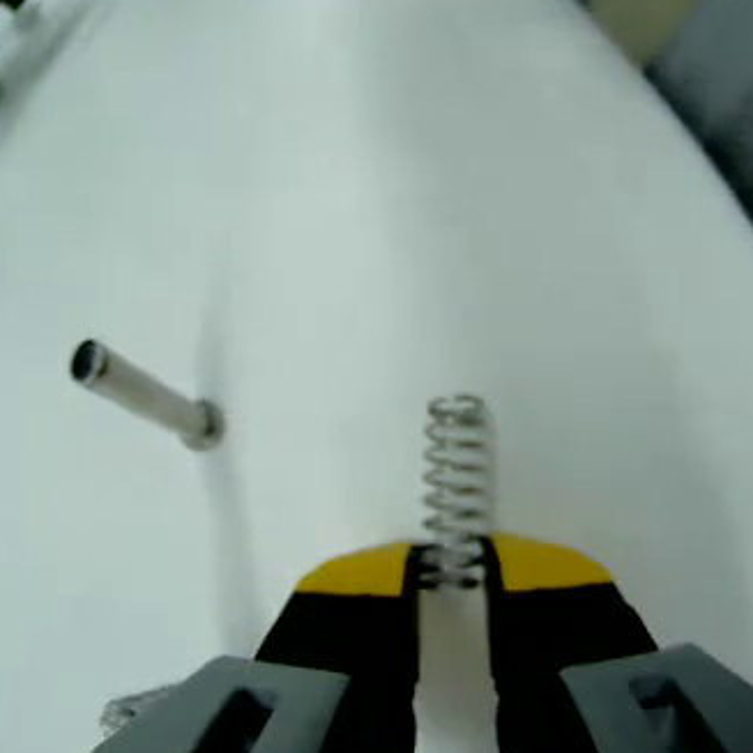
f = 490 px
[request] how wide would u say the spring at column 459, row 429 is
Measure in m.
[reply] About 0.017m
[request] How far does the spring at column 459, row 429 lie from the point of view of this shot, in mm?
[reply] About 135mm
